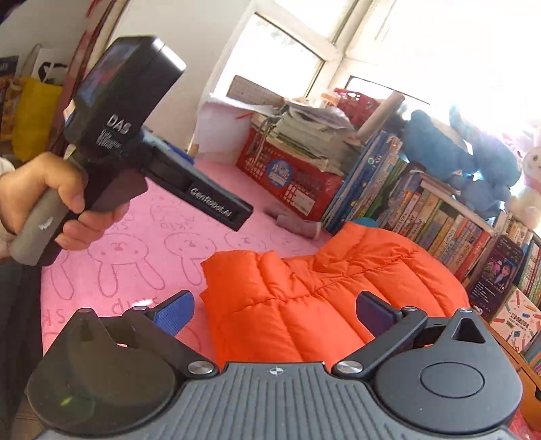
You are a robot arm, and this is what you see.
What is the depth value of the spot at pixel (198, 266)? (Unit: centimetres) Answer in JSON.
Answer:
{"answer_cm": 30.2}
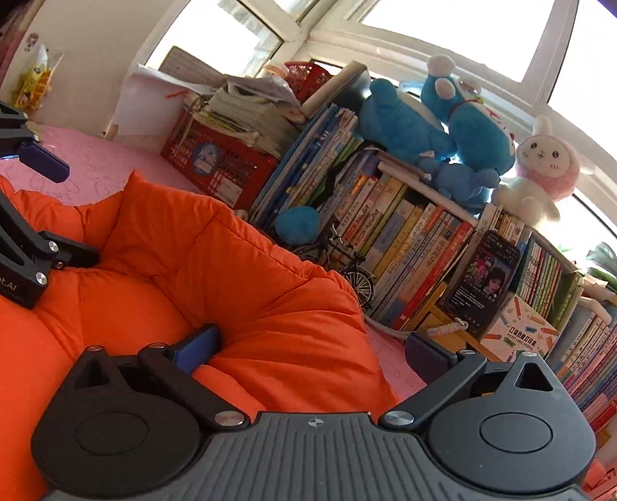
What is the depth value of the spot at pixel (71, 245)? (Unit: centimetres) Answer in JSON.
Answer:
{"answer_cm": 11.8}
